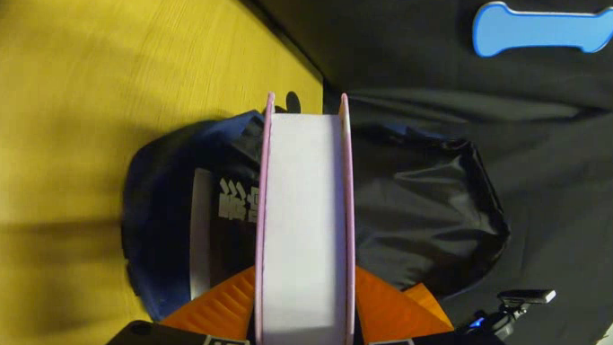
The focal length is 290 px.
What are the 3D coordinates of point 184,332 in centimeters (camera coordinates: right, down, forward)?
(-3.9, 6.0, 7.3)

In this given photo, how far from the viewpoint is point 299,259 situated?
0.358 ft

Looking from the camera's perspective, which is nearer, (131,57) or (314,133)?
(314,133)

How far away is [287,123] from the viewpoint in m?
0.131

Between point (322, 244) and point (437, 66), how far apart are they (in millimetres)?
490

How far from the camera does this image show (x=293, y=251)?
11.0cm

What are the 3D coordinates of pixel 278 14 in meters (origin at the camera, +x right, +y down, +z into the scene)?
(-0.042, -0.257, 0.356)

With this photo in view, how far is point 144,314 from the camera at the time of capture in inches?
8.37

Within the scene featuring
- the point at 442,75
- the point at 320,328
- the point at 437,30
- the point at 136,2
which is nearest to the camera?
the point at 320,328

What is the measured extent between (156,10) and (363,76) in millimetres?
409

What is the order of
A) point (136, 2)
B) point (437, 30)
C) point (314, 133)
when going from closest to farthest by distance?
point (314, 133)
point (136, 2)
point (437, 30)

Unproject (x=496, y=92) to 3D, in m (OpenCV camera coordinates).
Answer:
(0.442, -0.199, 0.533)

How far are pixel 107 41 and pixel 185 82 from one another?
107 millimetres

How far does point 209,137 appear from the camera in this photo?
23.9 cm

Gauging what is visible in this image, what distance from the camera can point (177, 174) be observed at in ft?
0.768

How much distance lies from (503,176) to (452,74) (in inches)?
17.89

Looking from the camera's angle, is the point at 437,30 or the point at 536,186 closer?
the point at 437,30

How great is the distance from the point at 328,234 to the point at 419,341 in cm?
5.9

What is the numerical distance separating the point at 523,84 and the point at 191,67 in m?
0.647

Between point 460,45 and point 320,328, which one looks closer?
point 320,328

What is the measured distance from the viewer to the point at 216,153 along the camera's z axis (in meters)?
0.275

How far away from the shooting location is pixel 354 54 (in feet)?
1.468

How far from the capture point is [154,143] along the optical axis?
0.221 metres
